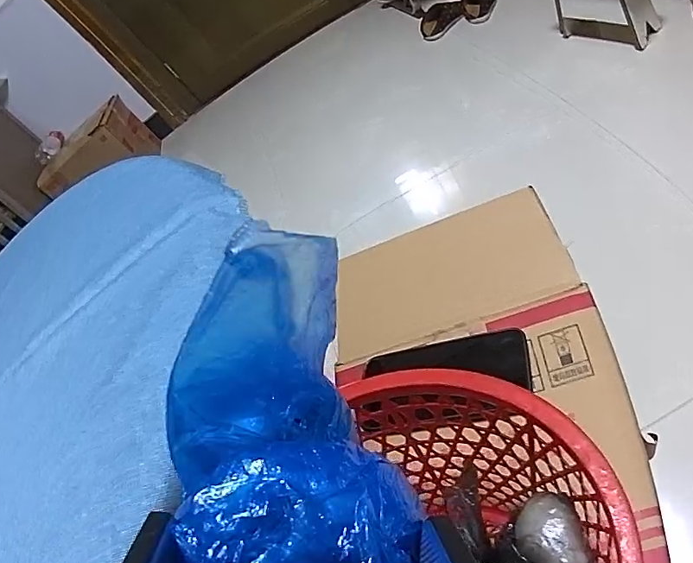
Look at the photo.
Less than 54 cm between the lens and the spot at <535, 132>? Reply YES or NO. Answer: NO
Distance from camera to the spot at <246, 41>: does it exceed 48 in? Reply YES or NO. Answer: YES
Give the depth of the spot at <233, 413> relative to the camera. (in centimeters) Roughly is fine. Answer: approx. 12 cm
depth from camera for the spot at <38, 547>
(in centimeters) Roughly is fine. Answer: approx. 28 cm
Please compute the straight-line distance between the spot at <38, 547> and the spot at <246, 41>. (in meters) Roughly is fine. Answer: approx. 2.63 m
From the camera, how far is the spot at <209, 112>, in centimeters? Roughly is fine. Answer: approx. 251 cm
